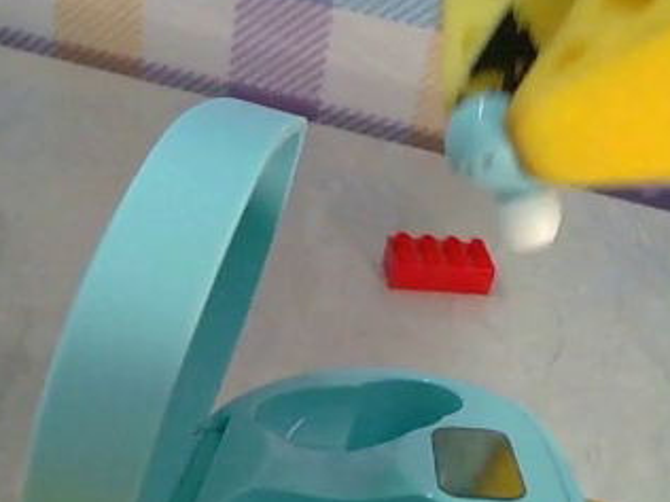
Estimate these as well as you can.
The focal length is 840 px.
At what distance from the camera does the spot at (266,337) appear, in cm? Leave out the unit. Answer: 44.7
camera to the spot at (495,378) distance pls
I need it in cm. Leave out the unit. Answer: 44.6
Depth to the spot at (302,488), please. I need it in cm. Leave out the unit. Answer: 7.6
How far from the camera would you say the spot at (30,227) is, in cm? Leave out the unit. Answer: 50.1
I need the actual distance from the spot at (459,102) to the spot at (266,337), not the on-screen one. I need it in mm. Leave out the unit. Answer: 321
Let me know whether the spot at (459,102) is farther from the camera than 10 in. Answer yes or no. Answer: no
